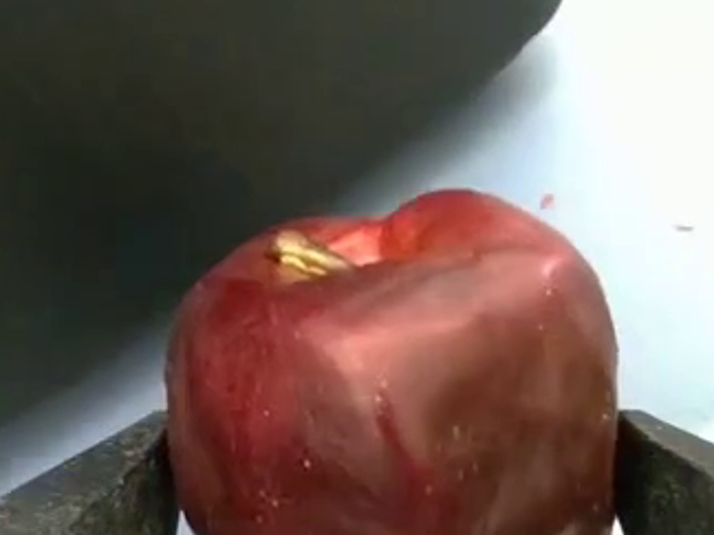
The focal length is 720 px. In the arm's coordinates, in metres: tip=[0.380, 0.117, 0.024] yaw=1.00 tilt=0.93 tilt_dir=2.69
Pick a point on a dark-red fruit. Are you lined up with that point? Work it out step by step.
Dark-red fruit: pixel (393, 459)
Where the gripper would land if lowered straight down: (400, 456)
Offset right in the image: about 0.001 m
Offset up in the image: about -0.013 m
Image right, in the arm's axes = (cos(yaw), sin(yaw)) = (cos(1.00), sin(1.00)) = (0.540, 0.841)
Image up, in the arm's axes = (-sin(yaw), cos(yaw)) = (-0.841, 0.540)
Move = offset right * image right + offset up * image up = 0.001 * (0.540, 0.841) + (-0.013) * (-0.841, 0.540) = (0.011, -0.006) m
New position = tip + move = (0.380, 0.117) + (0.011, -0.006) = (0.391, 0.111) m
Distance to move = sqrt(0.011^2 + (-0.006)^2) = 0.013 m
Lined up (within 0.02 m)? 0.013 < 0.02, so yes
